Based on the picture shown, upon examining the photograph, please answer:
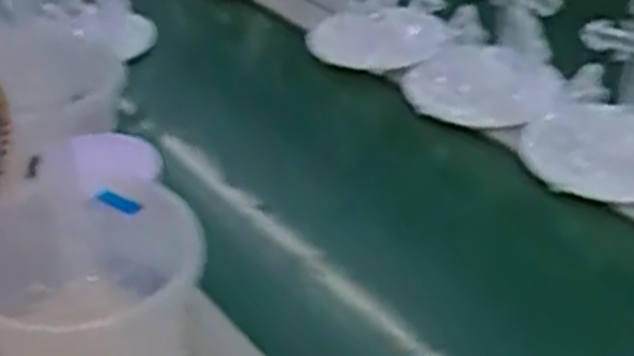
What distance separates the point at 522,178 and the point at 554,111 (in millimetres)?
62

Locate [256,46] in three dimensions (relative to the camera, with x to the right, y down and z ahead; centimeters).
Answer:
(-6.8, -14.5, 106.7)

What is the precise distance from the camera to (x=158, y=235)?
45.3cm

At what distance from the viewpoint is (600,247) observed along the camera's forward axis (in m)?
0.83

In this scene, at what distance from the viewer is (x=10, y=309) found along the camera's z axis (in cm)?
40.1

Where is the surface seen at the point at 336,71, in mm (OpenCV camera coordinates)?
(17, -103, 943)

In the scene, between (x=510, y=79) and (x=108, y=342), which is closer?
(x=108, y=342)

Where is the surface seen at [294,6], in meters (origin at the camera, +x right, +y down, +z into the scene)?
(-0.025, -0.185, 1.050)

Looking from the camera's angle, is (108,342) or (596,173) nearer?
(108,342)

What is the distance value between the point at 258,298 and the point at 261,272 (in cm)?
2.8

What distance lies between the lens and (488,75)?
35.22 inches

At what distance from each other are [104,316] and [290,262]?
28.9 centimetres

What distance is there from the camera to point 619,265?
2.683 ft

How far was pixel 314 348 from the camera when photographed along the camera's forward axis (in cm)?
75.7

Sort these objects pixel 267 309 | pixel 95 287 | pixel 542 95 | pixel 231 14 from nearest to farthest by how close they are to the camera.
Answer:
pixel 95 287 → pixel 267 309 → pixel 542 95 → pixel 231 14

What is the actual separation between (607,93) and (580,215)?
0.326 feet

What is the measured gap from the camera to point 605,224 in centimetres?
80.0

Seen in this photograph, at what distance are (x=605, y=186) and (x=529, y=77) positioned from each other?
0.14m

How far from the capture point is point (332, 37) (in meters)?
0.91

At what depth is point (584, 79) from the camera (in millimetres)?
794

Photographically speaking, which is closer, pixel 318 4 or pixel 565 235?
pixel 565 235

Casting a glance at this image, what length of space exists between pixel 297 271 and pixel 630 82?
0.31 m

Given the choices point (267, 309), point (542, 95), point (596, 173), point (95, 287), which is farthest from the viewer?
point (542, 95)
